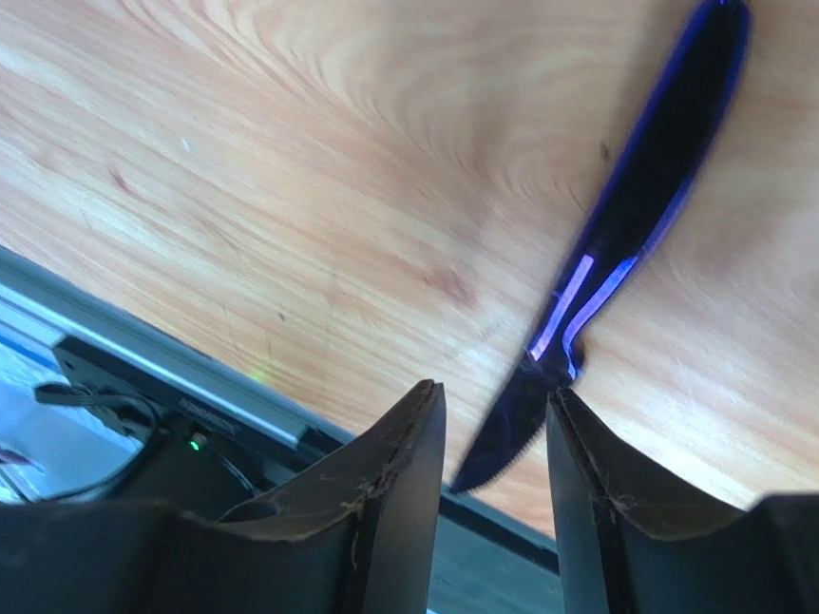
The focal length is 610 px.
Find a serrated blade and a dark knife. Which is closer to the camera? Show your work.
Serrated blade: at (513, 423), depth ≈ 21.3 cm
Dark knife: at (643, 195), depth ≈ 13.6 cm
Depths: 13.6 < 21.3
Answer: dark knife
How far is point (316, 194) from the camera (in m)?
0.181
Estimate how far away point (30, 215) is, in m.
0.260
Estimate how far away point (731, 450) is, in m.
0.182
